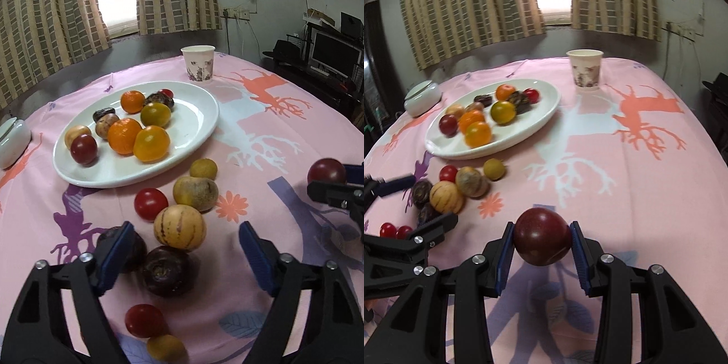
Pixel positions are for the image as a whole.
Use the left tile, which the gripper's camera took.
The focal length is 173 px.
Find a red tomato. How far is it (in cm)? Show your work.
Pixel: (151, 204)
Opposite edges: (138, 215), (160, 191)
Size in pixels = sqrt((160 - 138)^2 + (215 - 191)^2) = 33 px
True size: about 2.9 cm
Depth = focal length * true size / size in pixels = 173 * 2.9 / 33 = 15.2 cm
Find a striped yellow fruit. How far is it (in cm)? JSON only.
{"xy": [179, 227], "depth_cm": 11.5}
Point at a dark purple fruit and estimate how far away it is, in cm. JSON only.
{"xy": [168, 270], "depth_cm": 11.2}
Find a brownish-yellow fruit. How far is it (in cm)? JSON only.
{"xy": [195, 193], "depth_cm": 13.8}
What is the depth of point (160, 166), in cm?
15.3
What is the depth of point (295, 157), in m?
0.188
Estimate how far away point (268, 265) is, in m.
0.066
